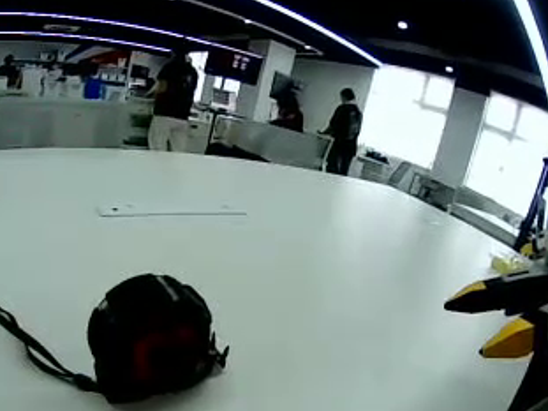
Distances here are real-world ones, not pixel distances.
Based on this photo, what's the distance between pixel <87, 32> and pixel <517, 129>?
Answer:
My estimate is 739.4 centimetres.
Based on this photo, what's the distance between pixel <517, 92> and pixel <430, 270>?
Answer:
My estimate is 580.1 centimetres.
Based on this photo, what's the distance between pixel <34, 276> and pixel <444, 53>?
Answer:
My estimate is 622.2 centimetres.
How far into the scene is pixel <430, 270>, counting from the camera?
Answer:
The camera is 74.3 centimetres from pixel <430, 270>.
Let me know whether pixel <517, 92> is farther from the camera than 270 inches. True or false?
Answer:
False.
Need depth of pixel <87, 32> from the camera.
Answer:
Somewhere near 587.8 centimetres.
